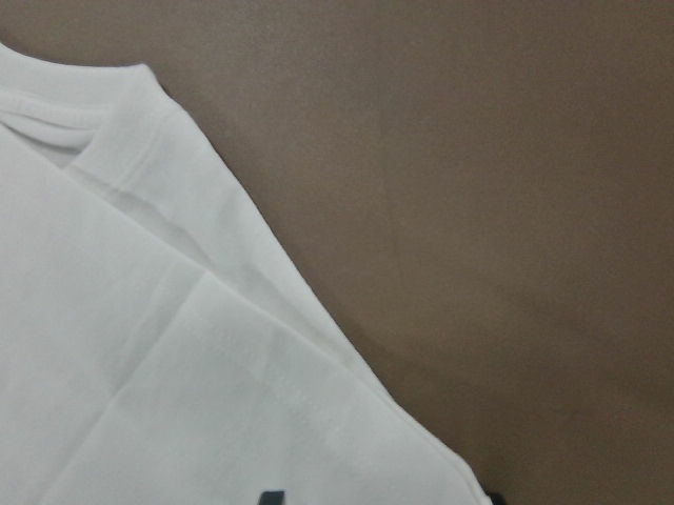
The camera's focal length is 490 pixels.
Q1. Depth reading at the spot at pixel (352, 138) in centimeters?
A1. Relative to the camera, the spot at pixel (352, 138) sits at a depth of 18.2 centimeters.

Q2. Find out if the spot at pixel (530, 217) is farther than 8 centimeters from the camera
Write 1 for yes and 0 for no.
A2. 1

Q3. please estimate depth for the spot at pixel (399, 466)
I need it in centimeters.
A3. The spot at pixel (399, 466) appears at a camera distance of 15.4 centimeters.

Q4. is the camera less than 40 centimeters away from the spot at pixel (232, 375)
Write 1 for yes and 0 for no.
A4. 1

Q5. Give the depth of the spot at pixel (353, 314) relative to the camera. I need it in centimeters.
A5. Looking through the camera, the spot at pixel (353, 314) is about 17.2 centimeters away.

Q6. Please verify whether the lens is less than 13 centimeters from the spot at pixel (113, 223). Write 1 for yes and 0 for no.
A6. 0

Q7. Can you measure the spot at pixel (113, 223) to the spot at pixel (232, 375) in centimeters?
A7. Taking depth into account, the spot at pixel (113, 223) and the spot at pixel (232, 375) are 7.9 centimeters apart.

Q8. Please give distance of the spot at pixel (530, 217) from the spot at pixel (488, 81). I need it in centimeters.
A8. The spot at pixel (488, 81) lies at a distance from the spot at pixel (530, 217) of about 5.2 centimeters.

